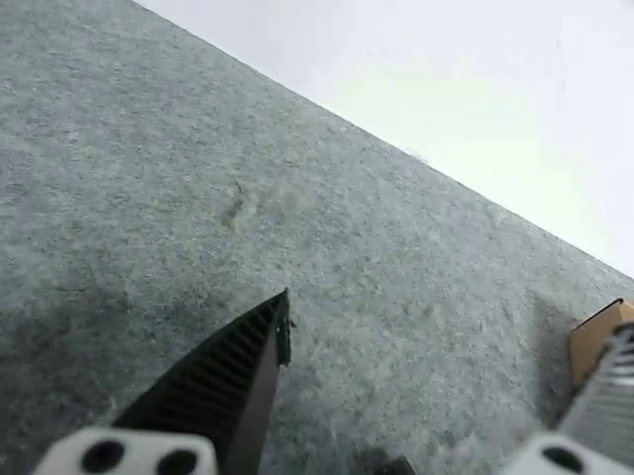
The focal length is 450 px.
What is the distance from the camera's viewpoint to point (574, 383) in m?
0.31

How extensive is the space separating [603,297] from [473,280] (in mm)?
161

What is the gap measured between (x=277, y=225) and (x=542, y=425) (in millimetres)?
205

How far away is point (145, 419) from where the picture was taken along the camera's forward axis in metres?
0.08

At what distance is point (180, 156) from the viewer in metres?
0.30

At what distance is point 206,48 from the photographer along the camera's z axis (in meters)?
0.42

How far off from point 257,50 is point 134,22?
0.11 meters

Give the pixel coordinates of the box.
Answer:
(600, 335)

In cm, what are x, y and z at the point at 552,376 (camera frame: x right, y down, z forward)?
(16.1, 9.5, 30.7)

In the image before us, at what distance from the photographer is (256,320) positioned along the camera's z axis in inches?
4.71

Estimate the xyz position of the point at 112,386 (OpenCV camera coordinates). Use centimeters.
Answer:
(-8.5, 6.2, 18.7)

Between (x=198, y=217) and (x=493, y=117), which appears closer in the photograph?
(x=198, y=217)

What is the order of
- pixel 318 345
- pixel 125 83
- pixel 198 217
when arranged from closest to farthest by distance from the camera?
pixel 318 345, pixel 198 217, pixel 125 83

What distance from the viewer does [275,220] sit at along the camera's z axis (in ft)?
0.98

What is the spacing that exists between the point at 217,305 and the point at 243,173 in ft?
0.39

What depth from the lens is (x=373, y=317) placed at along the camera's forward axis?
276 millimetres

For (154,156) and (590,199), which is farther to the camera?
(590,199)

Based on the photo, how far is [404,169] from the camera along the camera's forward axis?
42.6cm
